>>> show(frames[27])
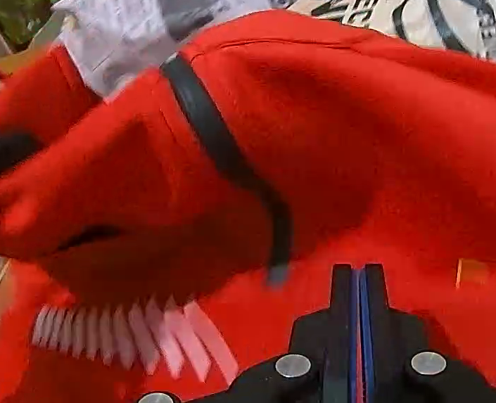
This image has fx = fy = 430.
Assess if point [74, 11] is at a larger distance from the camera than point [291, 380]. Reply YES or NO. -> YES.
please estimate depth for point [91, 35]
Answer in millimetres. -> Maybe 461 millimetres.
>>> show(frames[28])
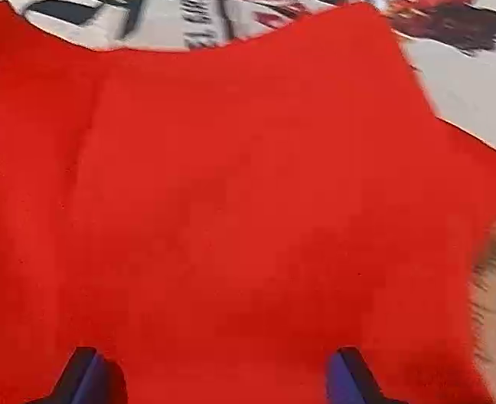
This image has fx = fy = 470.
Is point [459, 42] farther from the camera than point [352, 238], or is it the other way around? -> Point [459, 42] is the farther one.
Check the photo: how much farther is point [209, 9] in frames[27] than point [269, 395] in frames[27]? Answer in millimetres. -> 349 millimetres farther.
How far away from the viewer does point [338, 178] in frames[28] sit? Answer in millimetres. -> The camera is 137 millimetres from point [338, 178] in frames[28].
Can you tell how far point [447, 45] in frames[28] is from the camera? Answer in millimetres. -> Close to 264 millimetres.
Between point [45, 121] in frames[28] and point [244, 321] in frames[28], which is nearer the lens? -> Going with point [244, 321] in frames[28].
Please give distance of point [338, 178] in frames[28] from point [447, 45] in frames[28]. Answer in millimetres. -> Approximately 185 millimetres.
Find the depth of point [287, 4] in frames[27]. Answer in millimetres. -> About 407 millimetres.
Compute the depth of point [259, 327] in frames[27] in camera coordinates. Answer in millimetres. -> 192 millimetres, roughly.
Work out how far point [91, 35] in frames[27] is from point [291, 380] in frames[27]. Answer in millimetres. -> My estimate is 486 millimetres.
